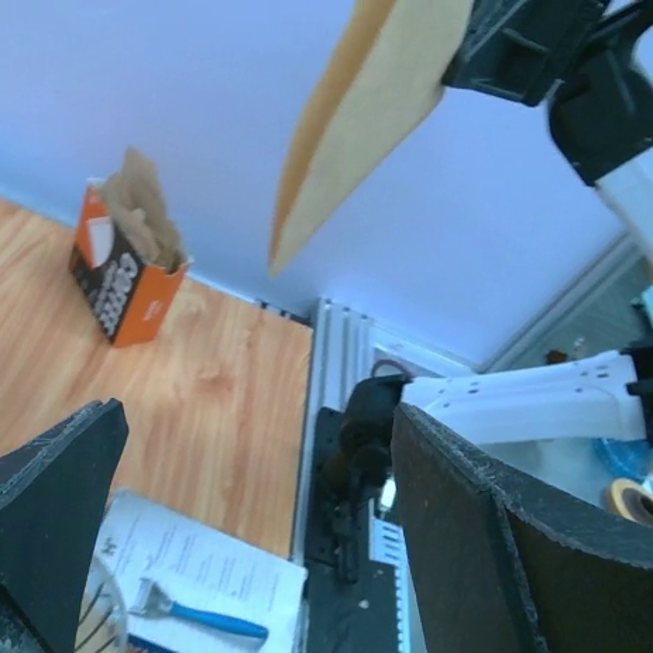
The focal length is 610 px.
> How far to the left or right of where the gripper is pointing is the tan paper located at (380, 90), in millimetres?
42 millimetres right
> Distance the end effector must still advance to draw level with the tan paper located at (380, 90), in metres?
0.110 metres
